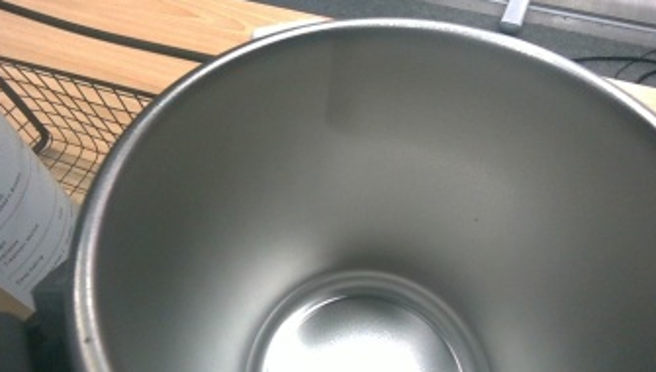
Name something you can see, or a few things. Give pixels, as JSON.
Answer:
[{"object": "steel cup", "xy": [400, 247]}]

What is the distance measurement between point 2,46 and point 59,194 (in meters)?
0.293

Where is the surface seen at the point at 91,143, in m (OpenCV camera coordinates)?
(-0.163, -0.029, 0.298)

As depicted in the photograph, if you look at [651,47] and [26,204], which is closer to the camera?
[26,204]

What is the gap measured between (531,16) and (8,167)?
5.833 ft

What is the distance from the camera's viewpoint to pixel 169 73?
343mm

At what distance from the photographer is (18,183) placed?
0.153 m

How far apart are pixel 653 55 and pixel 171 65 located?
1642mm

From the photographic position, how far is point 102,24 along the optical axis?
395 millimetres

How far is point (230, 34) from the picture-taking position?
375 millimetres

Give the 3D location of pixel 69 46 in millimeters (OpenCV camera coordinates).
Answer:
(-223, -121, 375)

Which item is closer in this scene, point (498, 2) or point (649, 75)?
point (649, 75)

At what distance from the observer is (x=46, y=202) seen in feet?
0.551

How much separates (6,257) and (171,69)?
22.8cm

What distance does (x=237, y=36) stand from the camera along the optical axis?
1.220 ft

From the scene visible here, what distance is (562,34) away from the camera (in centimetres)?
148.8

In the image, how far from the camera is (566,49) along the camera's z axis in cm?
143.3

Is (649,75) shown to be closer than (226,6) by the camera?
No
